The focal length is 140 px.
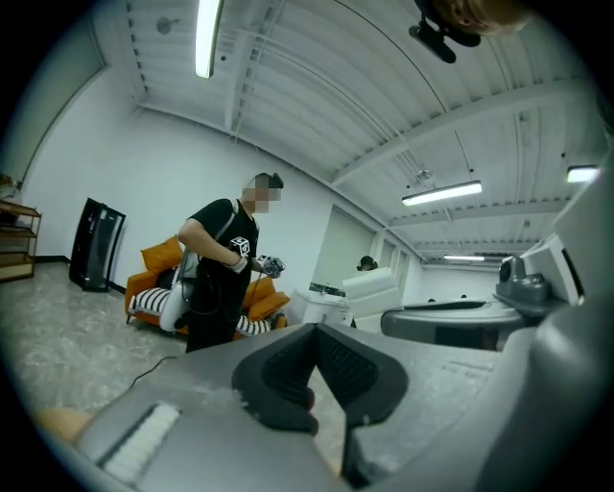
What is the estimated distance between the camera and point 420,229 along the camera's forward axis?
10.332 feet

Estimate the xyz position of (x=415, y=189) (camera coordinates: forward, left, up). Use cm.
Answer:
(201.4, -172.2, 103.1)

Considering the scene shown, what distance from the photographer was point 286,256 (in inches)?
86.74

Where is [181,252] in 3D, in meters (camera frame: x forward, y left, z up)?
(1.413, 1.587, -0.008)

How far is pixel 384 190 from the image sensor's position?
235.8 centimetres

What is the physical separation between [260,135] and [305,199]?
1233mm

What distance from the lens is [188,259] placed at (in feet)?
2.194

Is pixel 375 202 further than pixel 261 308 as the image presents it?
Yes

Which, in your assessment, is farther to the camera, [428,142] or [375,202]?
[375,202]

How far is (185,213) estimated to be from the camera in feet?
4.898

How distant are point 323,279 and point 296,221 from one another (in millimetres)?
1188

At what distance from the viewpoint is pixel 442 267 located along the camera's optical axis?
3979 millimetres

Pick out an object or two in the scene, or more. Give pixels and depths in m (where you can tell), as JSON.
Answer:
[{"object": "orange sofa", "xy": [139, 283]}, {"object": "standing person", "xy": [225, 280], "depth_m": 0.721}]

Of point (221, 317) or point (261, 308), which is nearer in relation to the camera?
point (221, 317)

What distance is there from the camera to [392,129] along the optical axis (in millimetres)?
1229

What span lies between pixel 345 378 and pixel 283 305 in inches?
65.57

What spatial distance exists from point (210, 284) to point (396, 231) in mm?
3970

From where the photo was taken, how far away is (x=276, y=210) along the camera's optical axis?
2115 millimetres
